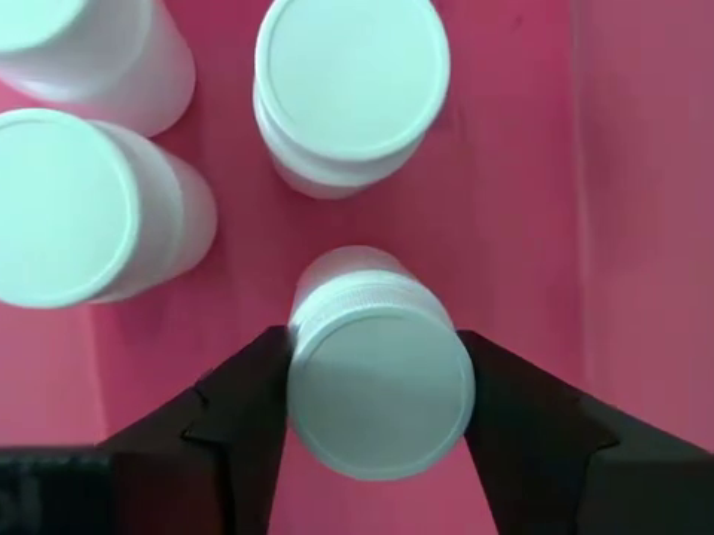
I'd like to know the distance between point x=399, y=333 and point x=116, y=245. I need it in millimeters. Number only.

53

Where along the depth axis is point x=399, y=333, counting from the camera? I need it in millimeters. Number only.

87

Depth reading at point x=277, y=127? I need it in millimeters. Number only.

88

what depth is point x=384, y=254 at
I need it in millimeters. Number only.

153

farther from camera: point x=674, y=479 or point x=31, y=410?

point x=31, y=410

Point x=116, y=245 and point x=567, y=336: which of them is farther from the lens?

point x=567, y=336

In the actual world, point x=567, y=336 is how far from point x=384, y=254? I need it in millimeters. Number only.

73

